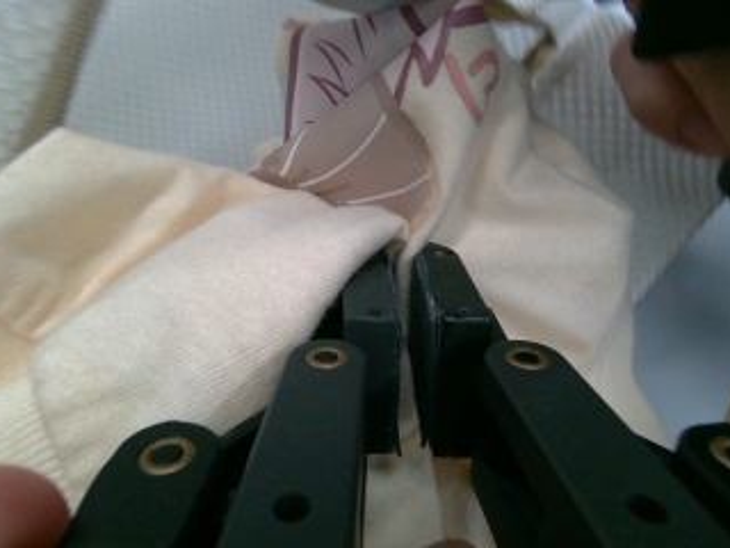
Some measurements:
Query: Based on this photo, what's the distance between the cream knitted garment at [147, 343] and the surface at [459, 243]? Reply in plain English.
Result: A straight line from the cream knitted garment at [147, 343] to the surface at [459, 243] would be 8.5 centimetres long.
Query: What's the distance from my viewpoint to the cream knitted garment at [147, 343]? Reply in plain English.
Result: The cream knitted garment at [147, 343] lies at roughly 8.9 centimetres from the camera.
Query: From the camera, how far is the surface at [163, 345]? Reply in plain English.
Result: The surface at [163, 345] is at a depth of 8.9 centimetres.
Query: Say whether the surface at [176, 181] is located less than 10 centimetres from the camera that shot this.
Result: Nope.
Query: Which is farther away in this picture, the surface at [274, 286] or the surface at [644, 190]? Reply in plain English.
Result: Depth comparison of the surface at [274, 286] and the surface at [644, 190]: the farther is the surface at [644, 190].
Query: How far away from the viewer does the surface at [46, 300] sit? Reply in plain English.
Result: The surface at [46, 300] appears at a camera distance of 11.9 centimetres.
